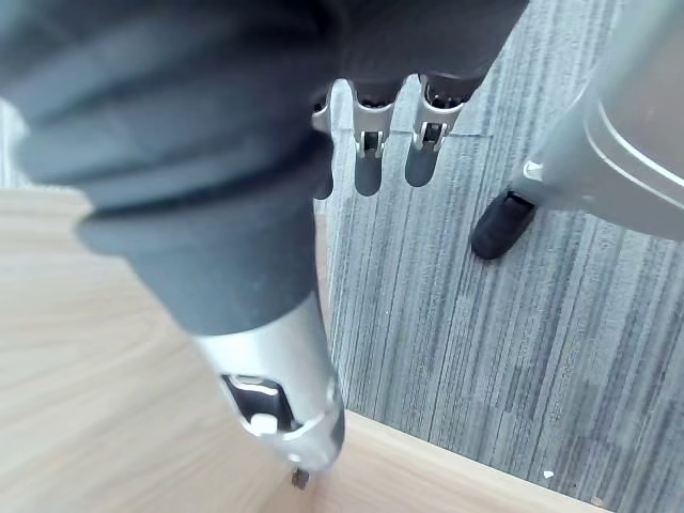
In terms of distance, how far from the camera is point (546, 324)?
543 mm

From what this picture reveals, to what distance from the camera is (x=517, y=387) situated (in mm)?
573

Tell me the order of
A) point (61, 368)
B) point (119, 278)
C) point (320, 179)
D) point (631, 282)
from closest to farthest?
1. point (320, 179)
2. point (61, 368)
3. point (119, 278)
4. point (631, 282)

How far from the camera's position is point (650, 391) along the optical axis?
0.50 m

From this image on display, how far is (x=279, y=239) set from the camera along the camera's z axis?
5.9 centimetres

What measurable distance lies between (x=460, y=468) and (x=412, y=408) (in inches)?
5.03

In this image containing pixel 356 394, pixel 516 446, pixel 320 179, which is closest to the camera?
pixel 320 179

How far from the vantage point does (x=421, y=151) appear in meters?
0.21

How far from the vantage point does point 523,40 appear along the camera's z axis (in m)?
0.51

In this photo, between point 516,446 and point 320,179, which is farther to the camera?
point 516,446

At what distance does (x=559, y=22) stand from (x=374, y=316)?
57.0cm

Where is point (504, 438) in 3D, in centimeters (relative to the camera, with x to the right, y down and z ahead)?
(31.6, 31.2, 59.1)

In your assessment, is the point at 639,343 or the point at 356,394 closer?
the point at 639,343

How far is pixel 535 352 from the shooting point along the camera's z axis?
1.819ft

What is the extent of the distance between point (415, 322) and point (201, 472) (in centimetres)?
42.7

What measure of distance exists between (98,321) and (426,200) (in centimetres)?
52.2

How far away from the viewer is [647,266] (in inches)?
18.92

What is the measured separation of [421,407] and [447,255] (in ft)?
1.01

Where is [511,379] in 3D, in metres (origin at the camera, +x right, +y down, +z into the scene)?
(0.318, 0.198, 0.575)

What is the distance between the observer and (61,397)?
245 mm

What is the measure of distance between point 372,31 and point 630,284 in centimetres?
62.9

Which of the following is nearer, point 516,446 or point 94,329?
point 94,329

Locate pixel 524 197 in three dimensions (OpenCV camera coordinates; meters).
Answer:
(0.290, -0.109, 0.490)
